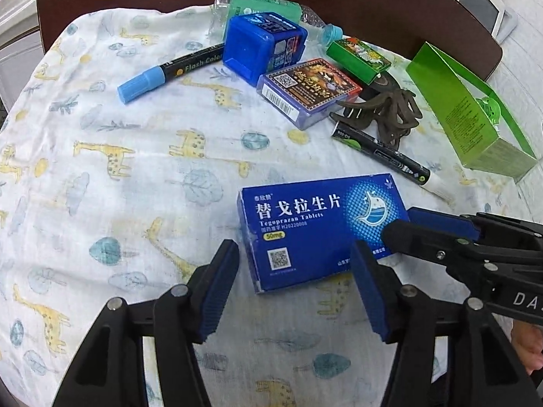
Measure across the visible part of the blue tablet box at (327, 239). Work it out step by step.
Real size ≈ 5.2 cm
Edges: (315, 180), (335, 273)
Size in the image = √((335 - 315)² + (273 - 180)²) = 95 px
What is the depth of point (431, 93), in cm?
29.1
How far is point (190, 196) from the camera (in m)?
0.12
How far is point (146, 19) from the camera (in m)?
0.17
